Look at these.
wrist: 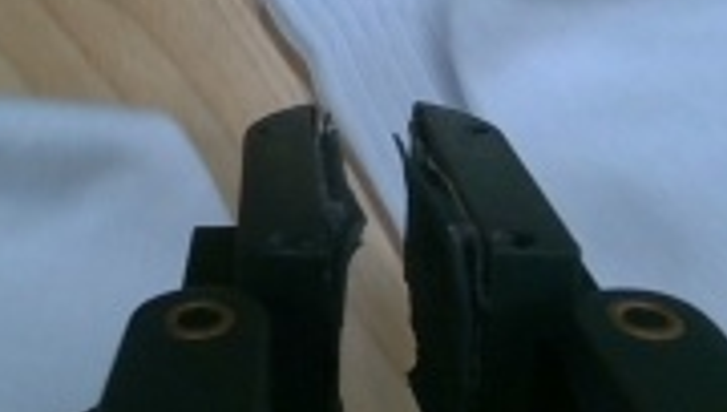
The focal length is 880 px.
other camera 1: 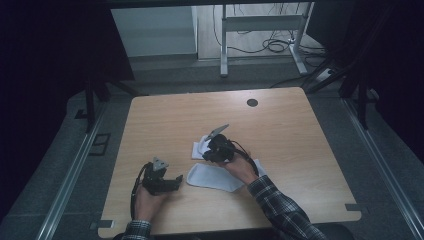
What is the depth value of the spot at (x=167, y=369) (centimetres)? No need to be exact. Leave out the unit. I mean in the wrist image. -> 6
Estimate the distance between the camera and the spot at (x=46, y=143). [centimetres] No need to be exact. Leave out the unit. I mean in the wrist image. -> 13
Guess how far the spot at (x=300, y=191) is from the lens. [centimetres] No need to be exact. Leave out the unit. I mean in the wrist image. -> 8
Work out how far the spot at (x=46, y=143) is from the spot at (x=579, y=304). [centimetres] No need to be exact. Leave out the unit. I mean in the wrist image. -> 9
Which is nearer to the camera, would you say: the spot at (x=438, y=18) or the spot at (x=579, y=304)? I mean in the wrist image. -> spot at (x=579, y=304)
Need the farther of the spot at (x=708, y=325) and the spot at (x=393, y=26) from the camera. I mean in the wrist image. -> spot at (x=393, y=26)
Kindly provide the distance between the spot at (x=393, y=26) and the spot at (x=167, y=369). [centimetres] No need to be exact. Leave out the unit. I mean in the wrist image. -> 9
